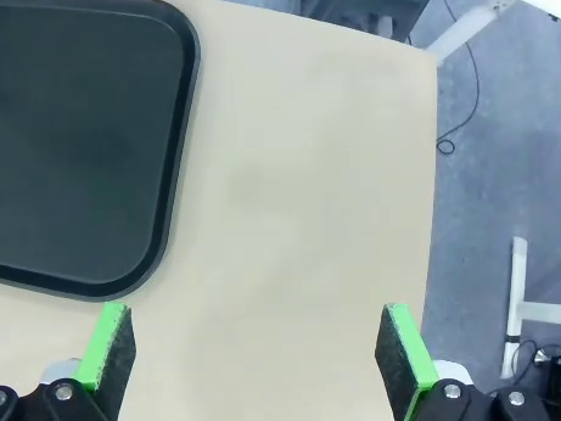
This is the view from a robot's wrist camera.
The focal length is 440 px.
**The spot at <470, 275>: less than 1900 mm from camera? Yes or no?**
yes

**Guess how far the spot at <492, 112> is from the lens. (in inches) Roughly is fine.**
55 in

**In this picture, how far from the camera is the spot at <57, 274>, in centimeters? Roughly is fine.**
33 cm

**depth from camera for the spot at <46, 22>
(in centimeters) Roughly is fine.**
34 cm

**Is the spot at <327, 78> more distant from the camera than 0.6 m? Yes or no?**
no

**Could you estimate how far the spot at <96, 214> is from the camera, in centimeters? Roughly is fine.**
34 cm

